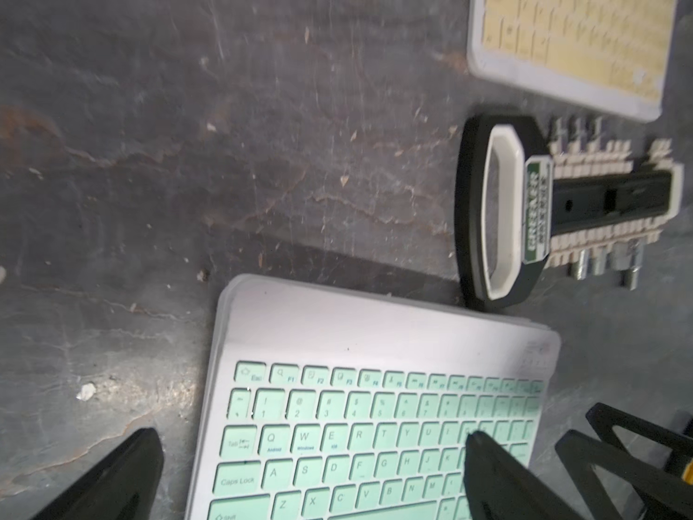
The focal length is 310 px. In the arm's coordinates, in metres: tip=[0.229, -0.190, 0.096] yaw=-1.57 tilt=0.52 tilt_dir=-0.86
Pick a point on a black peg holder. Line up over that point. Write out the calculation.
Black peg holder: at (613, 198)
Where the gripper would land: (258, 369)
Gap right in the image ≈ 0.322 m
Gap up in the image ≈ 0.084 m
Image right, in the arm's axes = (cos(yaw), sin(yaw)) = (cos(-1.57), sin(-1.57)) = (0.001, -1.000)
Image up, in the arm's axes = (-sin(yaw), cos(yaw)) = (1.000, 0.001)
Move = gap right × image right + gap up × image up = 0.322 × (0.001, -1.000) + 0.084 × (1.000, 0.001) = (0.084, -0.322) m
Goal = tip + move = (0.229, -0.190) + (0.084, -0.322) = (0.313, -0.512) m
Distance to move = √(0.084² + (-0.322)²) = 0.333 m
Lined up before the move (within 0.02 m)? 0.333 ≥ 0.02, so no
